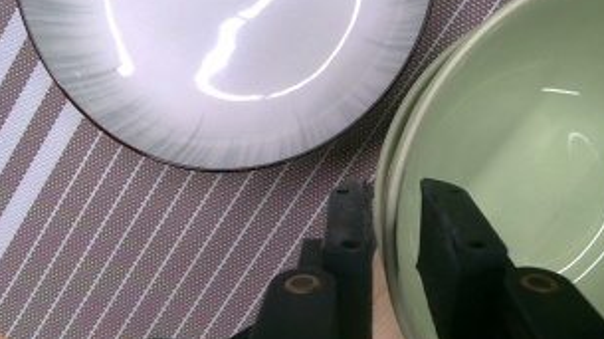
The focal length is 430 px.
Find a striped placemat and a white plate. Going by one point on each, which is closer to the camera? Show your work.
Striped placemat: pixel (105, 248), depth: about 22.6 cm
White plate: pixel (222, 56), depth: about 20.5 cm
Compare the depths: 20.5 < 22.6
Answer: white plate
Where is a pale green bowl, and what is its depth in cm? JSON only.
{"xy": [593, 113], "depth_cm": 16.8}
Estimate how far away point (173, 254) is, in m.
0.224
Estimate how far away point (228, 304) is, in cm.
22.5
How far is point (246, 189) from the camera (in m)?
0.217
